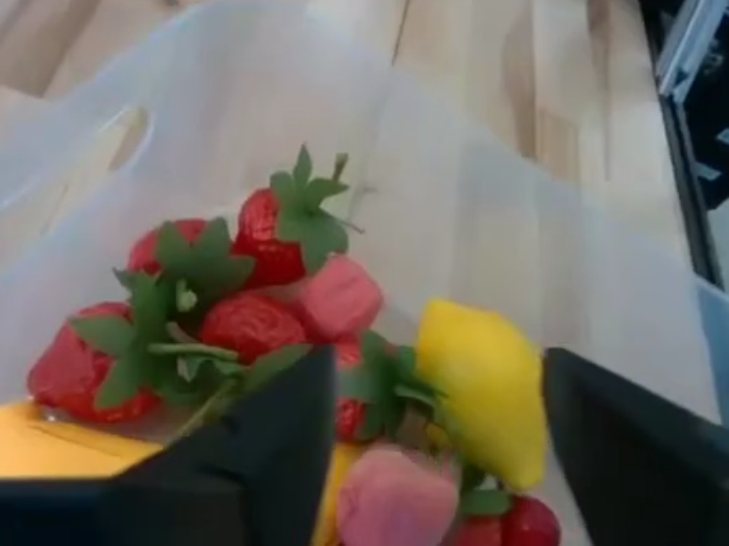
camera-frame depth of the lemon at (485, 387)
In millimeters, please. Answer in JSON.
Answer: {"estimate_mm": 154}
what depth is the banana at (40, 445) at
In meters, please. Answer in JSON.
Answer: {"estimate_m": 0.123}
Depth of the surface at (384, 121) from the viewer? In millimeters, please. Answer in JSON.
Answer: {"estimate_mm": 251}
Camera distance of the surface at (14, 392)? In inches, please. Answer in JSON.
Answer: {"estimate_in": 6.0}
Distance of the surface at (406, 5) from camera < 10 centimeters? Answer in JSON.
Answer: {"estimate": false}
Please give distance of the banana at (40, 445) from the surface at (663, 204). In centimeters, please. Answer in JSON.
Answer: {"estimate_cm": 31.2}
